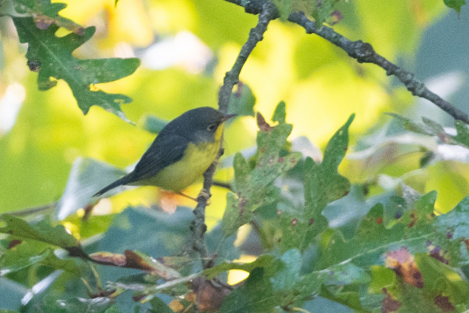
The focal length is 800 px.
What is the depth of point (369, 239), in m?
0.604
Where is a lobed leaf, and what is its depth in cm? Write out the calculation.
Pixel: (316, 194)
Edge pixels: (288, 249), (354, 115)
Size in pixels = √((354 − 288)² + (249 − 115)²) = 149 px
Actual size ≈ 11.5 cm
Depth = focal length × actual size / size in pixels = 800 × 11.5 / 149 = 61.7 cm
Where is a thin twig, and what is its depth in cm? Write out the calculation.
Pixel: (155, 287)
Edge pixels: (108, 287), (199, 275)
Size in pixels = √((199 − 108)² + (287 − 275)²) = 92 px
Actual size ≈ 6.4 cm
Depth = focal length × actual size / size in pixels = 800 × 6.4 / 92 = 55.7 cm
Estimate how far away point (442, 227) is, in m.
0.594
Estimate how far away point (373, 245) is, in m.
0.603
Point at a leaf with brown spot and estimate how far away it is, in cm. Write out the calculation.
Pixel: (259, 174)
Edge pixels: (227, 236), (283, 103)
Size in pixels = √((283 − 227)² + (236 − 103)²) = 144 px
Actual size ≈ 11.0 cm
Depth = focal length × actual size / size in pixels = 800 × 11.0 / 144 = 61.1 cm
